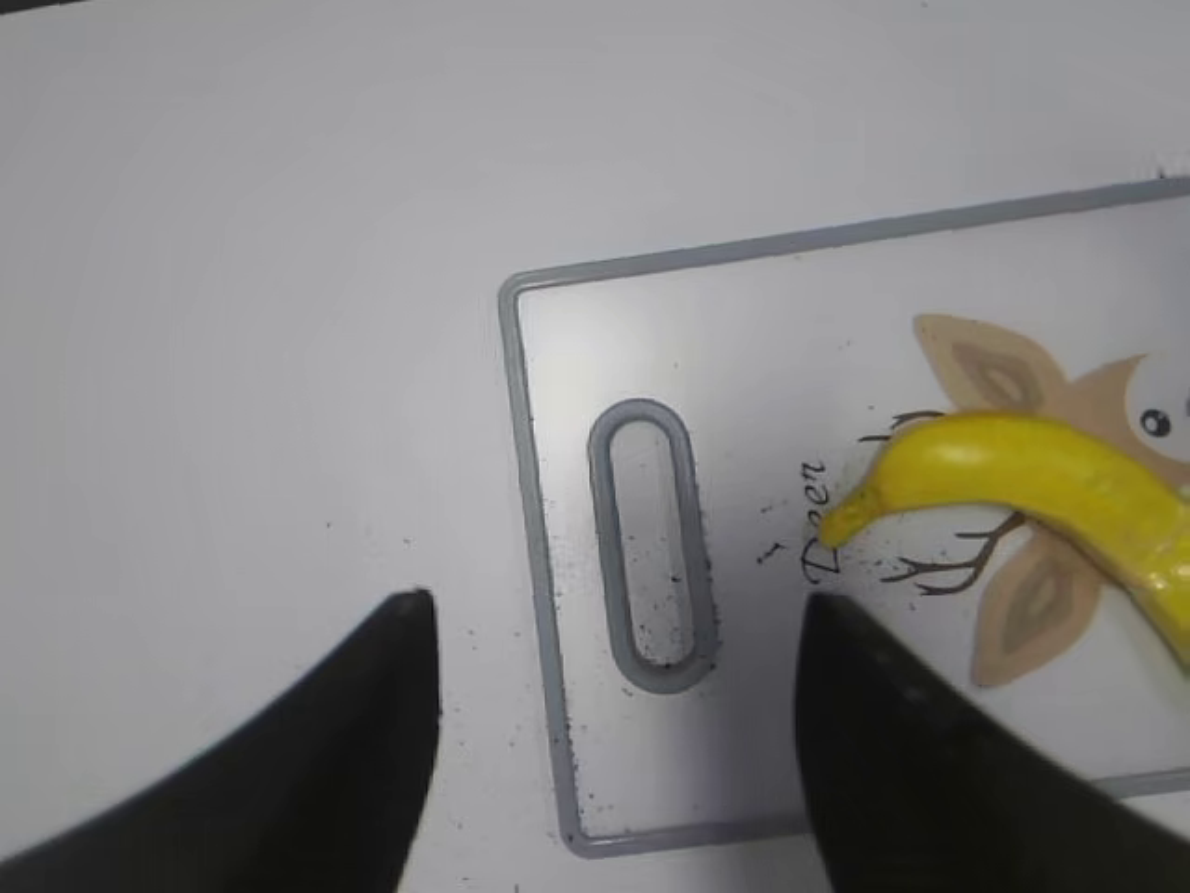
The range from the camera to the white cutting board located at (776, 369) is 35 cm.
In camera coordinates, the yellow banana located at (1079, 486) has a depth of 31 cm.
